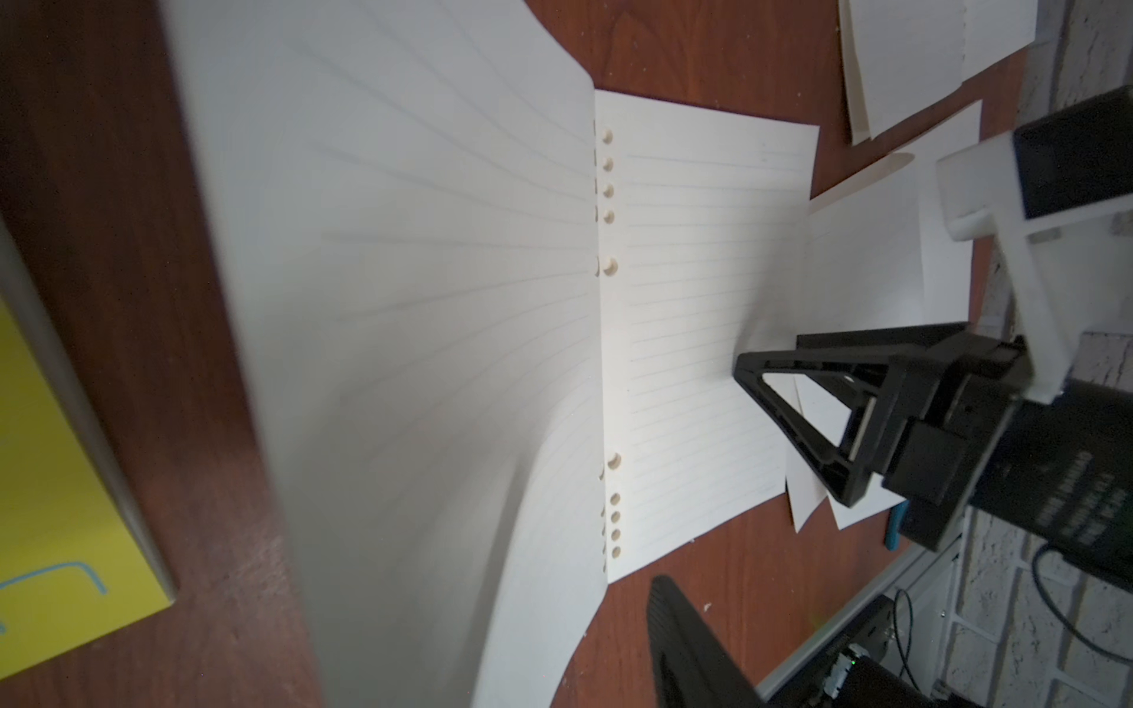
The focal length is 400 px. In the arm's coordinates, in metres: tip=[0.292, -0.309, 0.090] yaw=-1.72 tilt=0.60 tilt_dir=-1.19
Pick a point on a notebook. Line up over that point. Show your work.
Notebook: pixel (914, 45)
Where the gripper would land: (465, 466)
Offset right in the image ≈ 0.307 m
Offset up in the image ≈ 0.210 m
Image right, in the arm's axes = (cos(yaw), sin(yaw)) = (cos(-1.72), sin(-1.72)) = (-0.149, -0.989)
Image up, in the arm's axes = (-sin(yaw), cos(yaw)) = (0.989, -0.149)
Move = offset right * image right + offset up * image up = 0.307 * (-0.149, -0.989) + 0.210 * (0.989, -0.149) = (0.162, -0.335) m
Target = tip + move = (0.292, -0.309) + (0.162, -0.335) = (0.454, -0.644) m
Distance to move = sqrt(0.162^2 + (-0.335)^2) = 0.372 m
Already lined up (within 0.02 m)? 0.372 >= 0.02, so no
